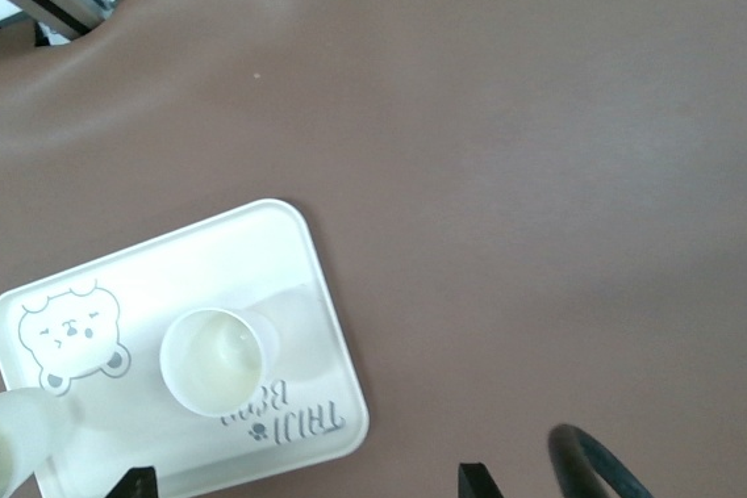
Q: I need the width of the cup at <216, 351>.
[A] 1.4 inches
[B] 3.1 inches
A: B
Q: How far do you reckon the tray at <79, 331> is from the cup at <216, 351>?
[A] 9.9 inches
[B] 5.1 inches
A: B
